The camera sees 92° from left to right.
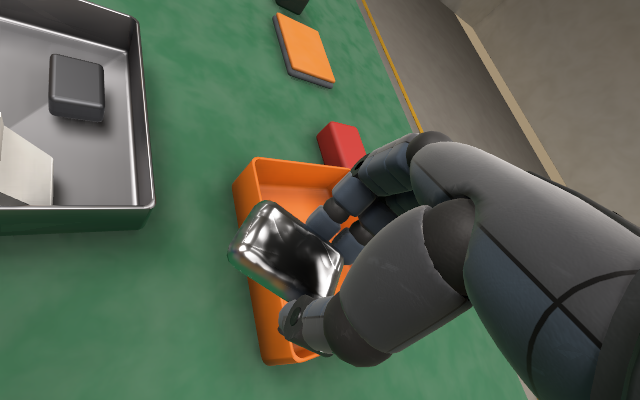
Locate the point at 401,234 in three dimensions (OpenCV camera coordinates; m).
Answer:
(0.020, 0.008, 0.074)

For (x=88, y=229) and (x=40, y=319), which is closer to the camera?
(x=40, y=319)

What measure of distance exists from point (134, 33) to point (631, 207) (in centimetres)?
686.7

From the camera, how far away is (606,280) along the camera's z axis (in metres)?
0.04

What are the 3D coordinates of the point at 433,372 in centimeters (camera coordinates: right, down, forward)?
(15.6, 23.6, 42.1)

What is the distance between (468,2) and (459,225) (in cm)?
789.9

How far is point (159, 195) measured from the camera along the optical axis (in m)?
0.31

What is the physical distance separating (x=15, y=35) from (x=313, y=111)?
358mm

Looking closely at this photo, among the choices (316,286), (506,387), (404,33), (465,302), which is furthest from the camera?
(404,33)

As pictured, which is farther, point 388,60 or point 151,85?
point 388,60

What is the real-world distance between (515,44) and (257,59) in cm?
758.2

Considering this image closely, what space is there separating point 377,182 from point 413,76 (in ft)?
11.80

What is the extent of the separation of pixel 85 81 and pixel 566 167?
7018 millimetres

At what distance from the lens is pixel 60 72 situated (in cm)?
27.1

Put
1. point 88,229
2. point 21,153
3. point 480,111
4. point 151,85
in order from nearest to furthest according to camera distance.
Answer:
1. point 21,153
2. point 88,229
3. point 151,85
4. point 480,111

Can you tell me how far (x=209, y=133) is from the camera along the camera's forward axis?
0.37m

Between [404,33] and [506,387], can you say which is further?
[404,33]

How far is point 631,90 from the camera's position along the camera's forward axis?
4.91 metres

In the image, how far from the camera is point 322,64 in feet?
1.85

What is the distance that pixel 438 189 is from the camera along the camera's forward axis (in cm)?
8.3

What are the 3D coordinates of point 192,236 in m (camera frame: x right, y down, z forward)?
(-0.127, 0.036, 0.307)

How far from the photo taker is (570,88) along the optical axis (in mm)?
5505

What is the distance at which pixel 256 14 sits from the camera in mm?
544
